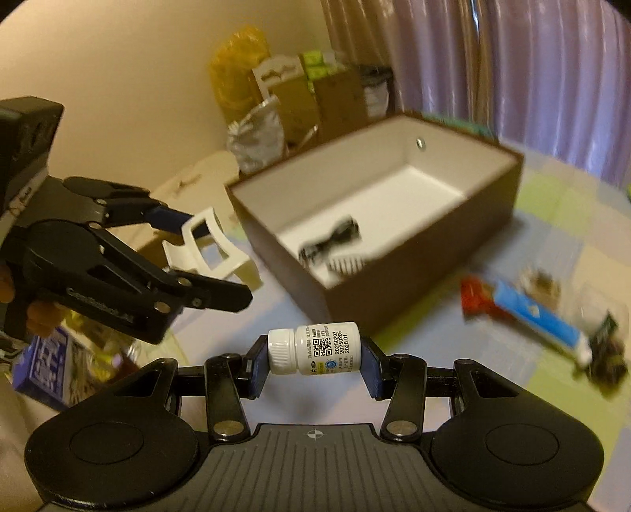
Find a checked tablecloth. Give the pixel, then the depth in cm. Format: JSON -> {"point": [532, 221], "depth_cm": 36}
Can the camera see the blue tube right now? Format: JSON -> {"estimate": true}
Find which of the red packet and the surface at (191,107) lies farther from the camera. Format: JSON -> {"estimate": "surface at (191,107)"}
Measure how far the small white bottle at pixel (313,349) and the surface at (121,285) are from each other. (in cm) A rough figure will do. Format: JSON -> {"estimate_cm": 9}
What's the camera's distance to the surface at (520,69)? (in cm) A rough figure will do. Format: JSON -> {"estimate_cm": 83}
